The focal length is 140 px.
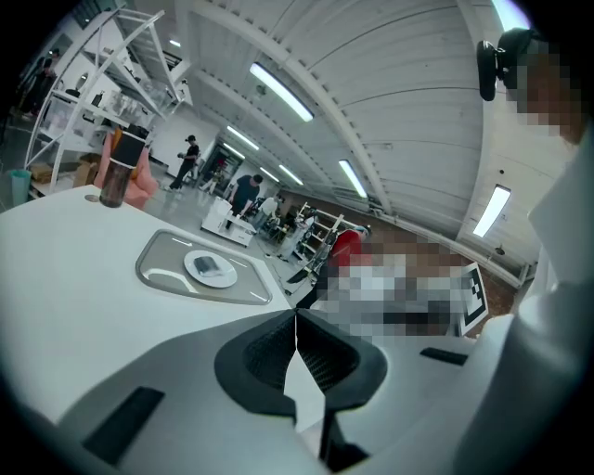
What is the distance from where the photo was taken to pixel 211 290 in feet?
0.957

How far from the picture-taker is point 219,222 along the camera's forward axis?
235.7 cm

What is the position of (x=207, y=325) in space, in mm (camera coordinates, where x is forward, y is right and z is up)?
(211, -165, -163)

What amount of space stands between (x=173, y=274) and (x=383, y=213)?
171.26 inches

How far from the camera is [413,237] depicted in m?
2.887

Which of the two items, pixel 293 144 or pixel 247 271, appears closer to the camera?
pixel 247 271

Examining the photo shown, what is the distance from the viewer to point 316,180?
190.61 inches

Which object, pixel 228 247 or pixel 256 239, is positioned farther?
pixel 256 239

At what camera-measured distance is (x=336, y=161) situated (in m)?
3.269

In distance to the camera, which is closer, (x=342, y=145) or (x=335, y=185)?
(x=342, y=145)

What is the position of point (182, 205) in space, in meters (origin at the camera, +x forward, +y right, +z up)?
(2.687, -2.636, 0.755)

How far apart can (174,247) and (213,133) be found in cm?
619.2

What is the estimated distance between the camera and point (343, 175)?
3.677m

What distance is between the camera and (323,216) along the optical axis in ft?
15.343

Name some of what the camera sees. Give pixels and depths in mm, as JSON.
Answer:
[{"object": "plate", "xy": [196, 271], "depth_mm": 312}]

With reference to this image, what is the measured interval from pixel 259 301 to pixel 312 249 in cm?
408.8

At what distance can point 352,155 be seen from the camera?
266.1cm

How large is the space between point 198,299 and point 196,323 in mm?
63
